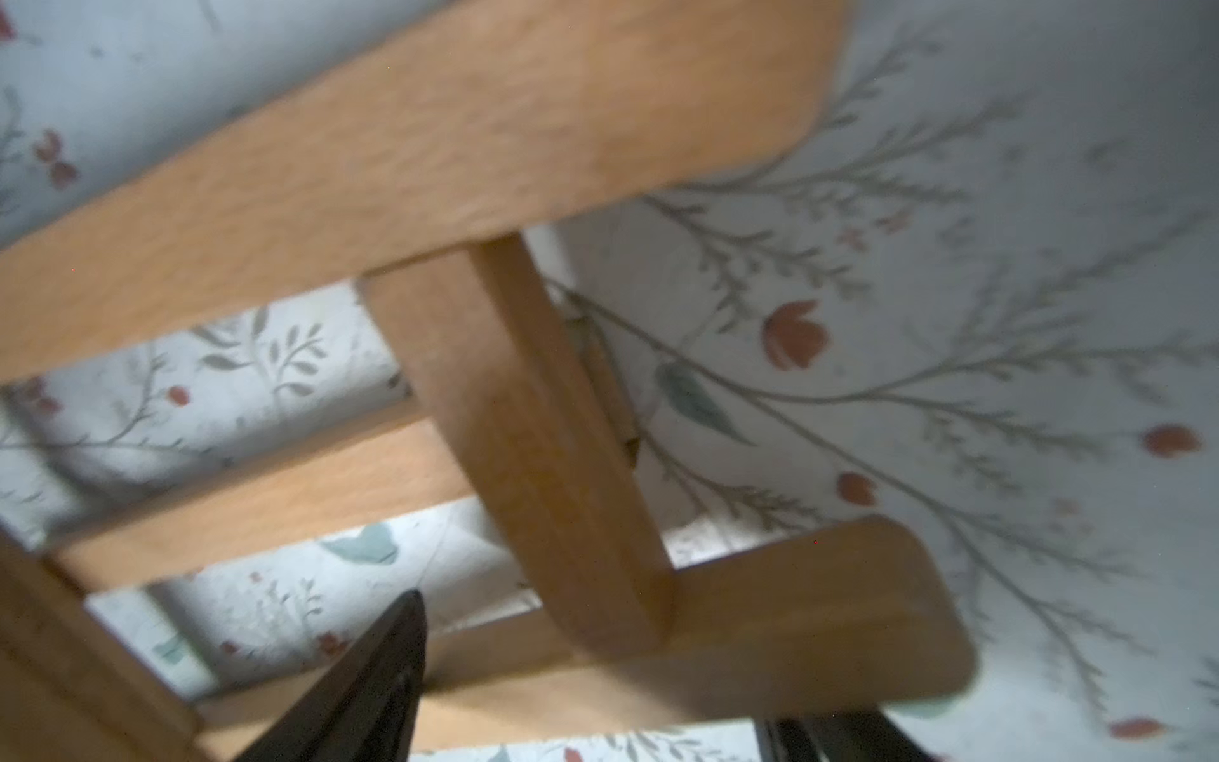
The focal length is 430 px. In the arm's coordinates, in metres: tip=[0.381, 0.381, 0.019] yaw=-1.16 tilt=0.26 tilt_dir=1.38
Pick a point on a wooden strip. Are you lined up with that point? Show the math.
Wooden strip: pixel (814, 623)
Spot straight below the gripper: (602, 585)
Gap right in the picture ~ 0.035 m
Gap up in the picture ~ 0.032 m (measured parallel to the ground, though from here the point appears below the landing spot)
Picture right, in the arm's axes = (cos(yaw), sin(yaw)) = (cos(-1.16), sin(-1.16)) = (0.399, -0.917)
Picture up, in the arm's axes = (-sin(yaw), cos(yaw)) = (0.917, 0.399)
Move = gap right * picture right + gap up * picture up = 0.035 * (0.399, -0.917) + 0.032 * (0.917, 0.399) = (0.043, -0.019) m
Target = tip + move = (0.381, 0.381) + (0.043, -0.019) = (0.424, 0.362) m
Distance to move = sqrt(0.043**2 + (-0.019)**2) = 0.047 m
Lined up (within 0.02 m)? 0.047 >= 0.02, so no
